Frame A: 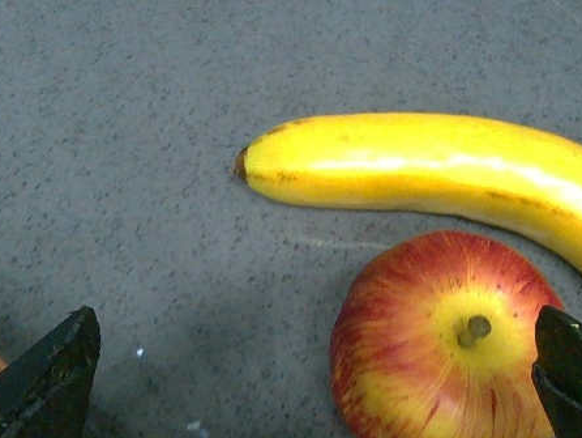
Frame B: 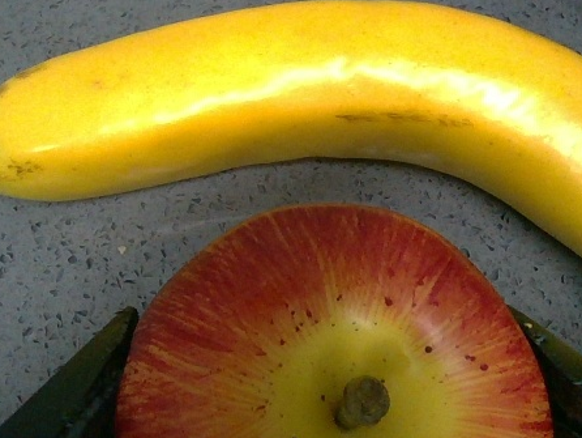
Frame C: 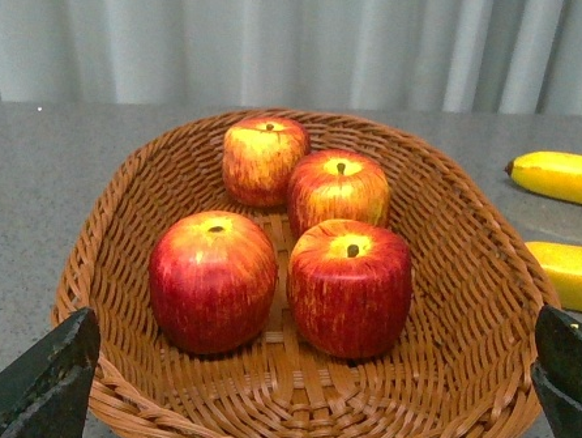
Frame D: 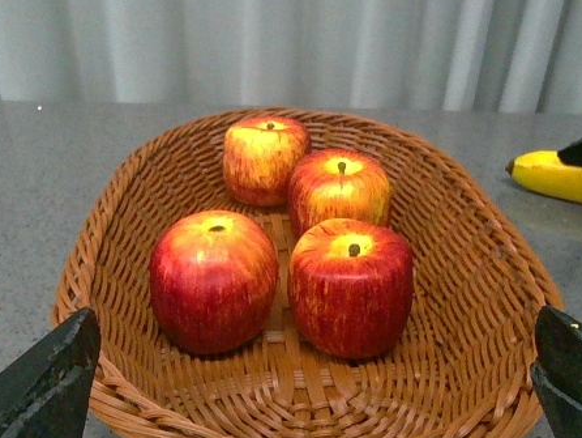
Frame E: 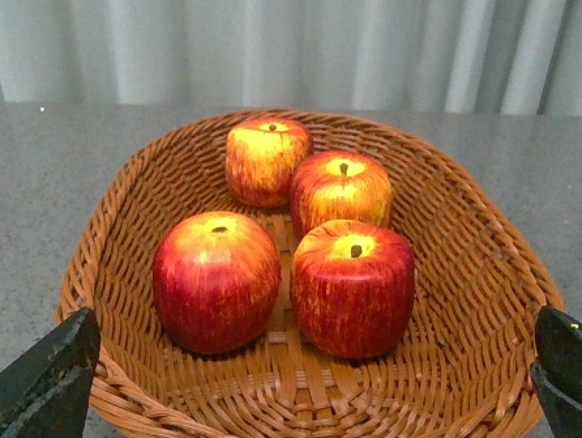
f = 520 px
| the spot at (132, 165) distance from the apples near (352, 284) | 18.8cm. |
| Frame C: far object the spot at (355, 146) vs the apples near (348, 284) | The spot at (355, 146). |
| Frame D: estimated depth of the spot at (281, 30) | 63.9cm. |
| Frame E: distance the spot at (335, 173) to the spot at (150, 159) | 13.6cm. |
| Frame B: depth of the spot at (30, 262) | 14.3cm. |
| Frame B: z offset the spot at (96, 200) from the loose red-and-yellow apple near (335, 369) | 8.1cm. |
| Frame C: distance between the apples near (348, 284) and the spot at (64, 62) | 58.4cm. |
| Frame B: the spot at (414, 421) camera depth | 6.9cm. |
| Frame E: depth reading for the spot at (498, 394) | 19.5cm. |
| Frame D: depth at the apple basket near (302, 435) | 23.6cm. |
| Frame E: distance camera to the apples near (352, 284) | 25.1cm. |
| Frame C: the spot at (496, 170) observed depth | 52.9cm. |
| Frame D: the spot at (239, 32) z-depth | 63.2cm. |
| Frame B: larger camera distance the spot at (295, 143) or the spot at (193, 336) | The spot at (295, 143). |
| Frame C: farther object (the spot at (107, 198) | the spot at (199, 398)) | The spot at (107, 198). |
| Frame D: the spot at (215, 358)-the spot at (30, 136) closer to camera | The spot at (215, 358). |
